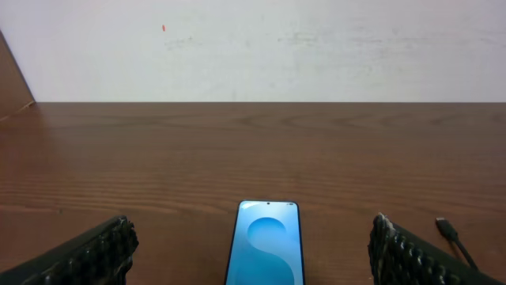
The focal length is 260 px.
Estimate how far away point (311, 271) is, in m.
0.253
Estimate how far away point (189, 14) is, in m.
0.523
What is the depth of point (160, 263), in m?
0.262
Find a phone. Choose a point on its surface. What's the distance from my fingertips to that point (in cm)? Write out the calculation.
Where the fingertips would meet: at (252, 234), depth ≈ 9.5 cm
Phone: at (266, 257), depth ≈ 25.6 cm
Ahead = object depth - fingertip depth = 25.6 - 9.5 = 16.1 cm
Right of the fingertips ≈ 1.2 cm
Down from the fingertips ≈ 8.1 cm
Distance = √(ahead² + right² + down²) = √(16.1² + 1.2² + 8.1²) = 18.1 cm
